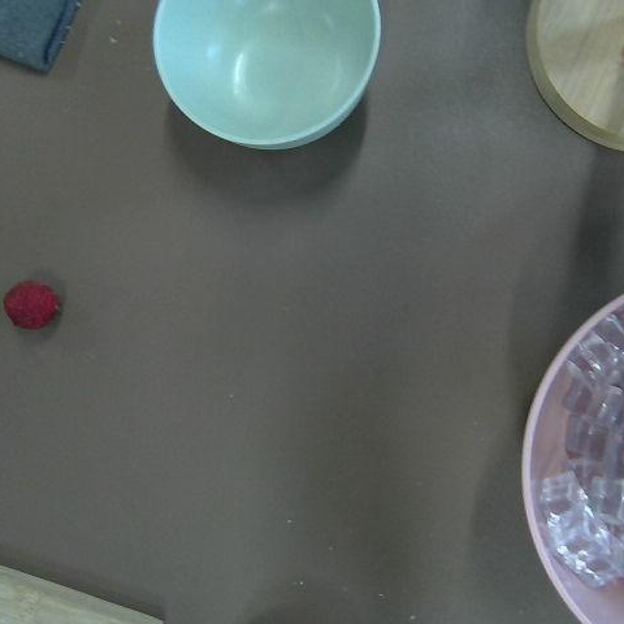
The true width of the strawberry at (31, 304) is 3.1 cm.
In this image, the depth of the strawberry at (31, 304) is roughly 38.3 cm.
